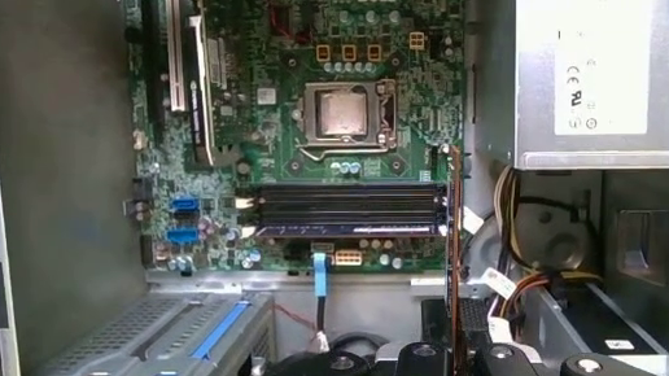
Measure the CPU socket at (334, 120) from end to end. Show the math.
Real size ≈ 6.9 cm
Endpoints: (301, 122), (396, 117)
Size in pixels = √((396 − 301)² + (122 − 117)²) = 95 px
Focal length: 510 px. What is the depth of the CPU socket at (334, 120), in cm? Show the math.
Distance from the camera = focal length × real size / size in pixels = 510 × 6.9 / 95 = 37.0 cm
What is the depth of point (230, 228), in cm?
38.7
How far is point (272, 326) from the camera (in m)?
0.403
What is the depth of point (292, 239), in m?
0.386
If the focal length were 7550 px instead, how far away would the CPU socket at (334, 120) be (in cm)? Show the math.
Distance from the camera = focal length × real size / size in pixels = 7550 × 6.9 / 95 = 548.4 cm
